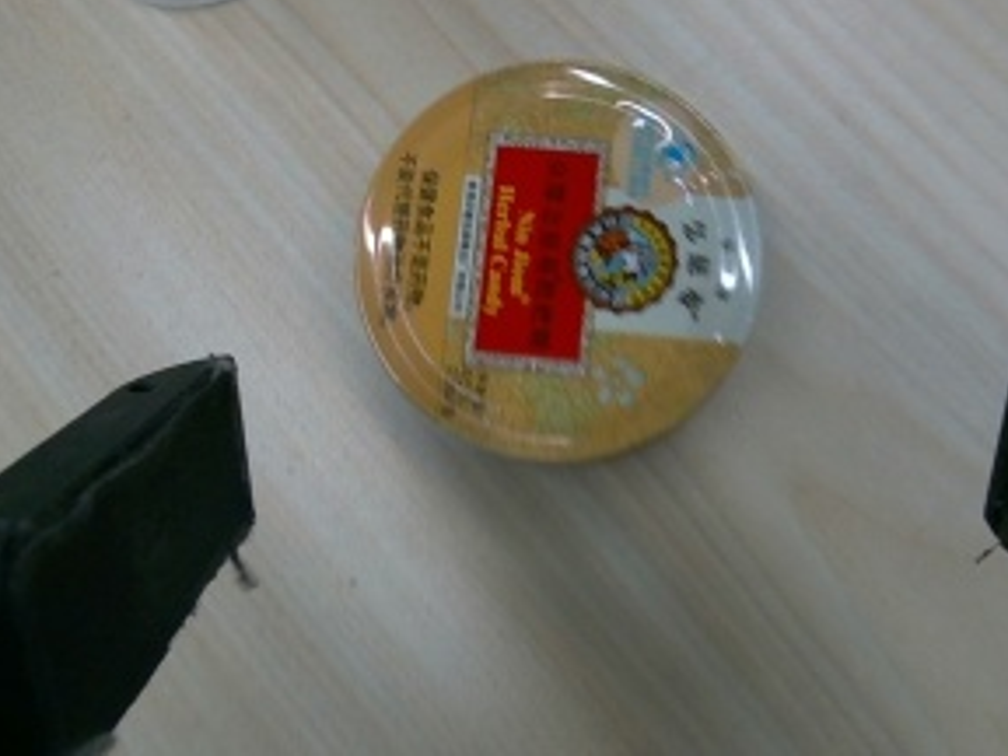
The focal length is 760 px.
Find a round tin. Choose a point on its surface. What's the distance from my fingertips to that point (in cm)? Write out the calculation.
Where the fingertips would meet: at (608, 380), depth: about 11.2 cm
Round tin: at (561, 257), depth: about 13.5 cm
Ahead = object depth - fingertip depth = 13.5 - 11.2 = 2.3 cm
Right of the fingertips: about -0.6 cm
Down from the fingertips: about -2.0 cm
Straight-line distance = sqrt(ahead^2 + right^2 + down^2) = sqrt(2.3^2 + (-0.6)^2 + (-2.0)^2) = 3.1 cm
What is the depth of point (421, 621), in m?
0.146
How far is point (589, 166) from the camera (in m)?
0.137
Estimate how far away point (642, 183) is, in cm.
13.6
